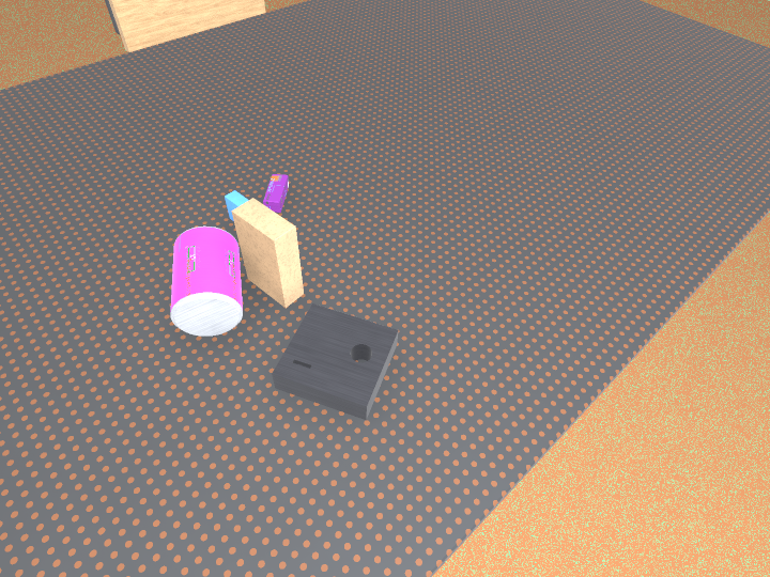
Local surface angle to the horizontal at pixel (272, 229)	0 degrees
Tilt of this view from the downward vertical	40 degrees
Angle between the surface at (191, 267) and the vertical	77 degrees
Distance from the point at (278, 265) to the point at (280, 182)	22.2 centimeters
